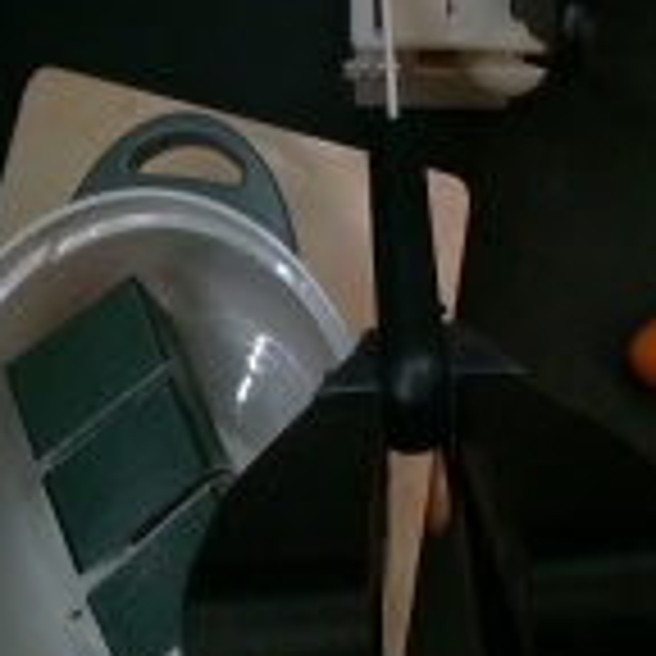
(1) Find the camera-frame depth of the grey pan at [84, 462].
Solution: 17.9 centimeters.
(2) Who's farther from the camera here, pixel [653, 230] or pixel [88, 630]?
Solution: Pixel [653, 230].
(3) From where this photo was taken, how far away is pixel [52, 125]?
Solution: 23.1 centimeters.
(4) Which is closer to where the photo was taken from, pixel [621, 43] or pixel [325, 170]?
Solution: Pixel [325, 170].
